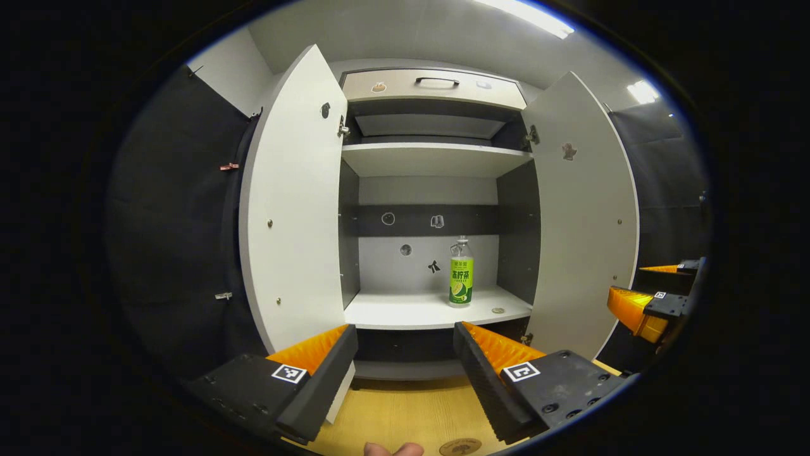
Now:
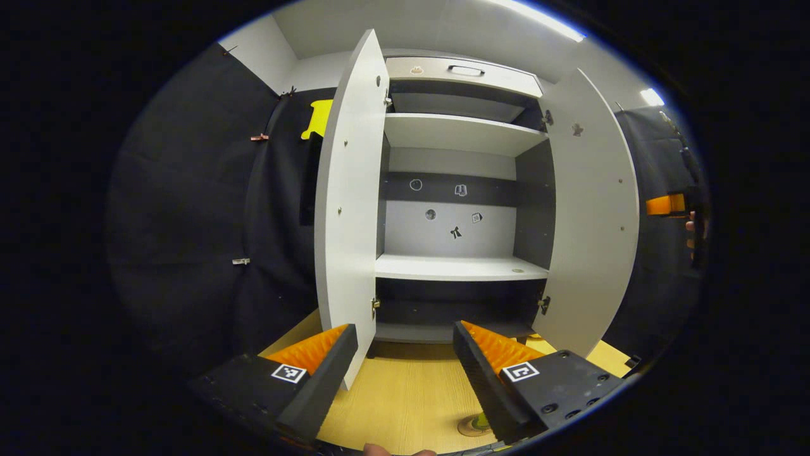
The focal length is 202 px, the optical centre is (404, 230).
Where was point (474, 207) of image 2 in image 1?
[453, 238]
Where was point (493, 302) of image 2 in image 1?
hidden
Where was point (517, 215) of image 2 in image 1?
[500, 243]
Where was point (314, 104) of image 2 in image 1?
hidden
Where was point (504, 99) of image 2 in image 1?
[481, 114]
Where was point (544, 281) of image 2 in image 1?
[527, 319]
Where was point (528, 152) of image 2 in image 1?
[511, 173]
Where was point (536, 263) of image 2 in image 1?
[520, 296]
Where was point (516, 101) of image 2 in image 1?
[495, 116]
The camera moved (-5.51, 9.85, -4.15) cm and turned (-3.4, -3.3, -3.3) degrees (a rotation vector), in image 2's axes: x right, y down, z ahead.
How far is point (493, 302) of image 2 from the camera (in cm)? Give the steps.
In image 1: hidden, so can't triangulate
Depth by eye ≈ 68.4 cm
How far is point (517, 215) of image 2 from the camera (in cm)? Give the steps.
In image 1: (500, 243)
Lens distortion: too large to triangulate
Depth by eye ≈ 68.6 cm
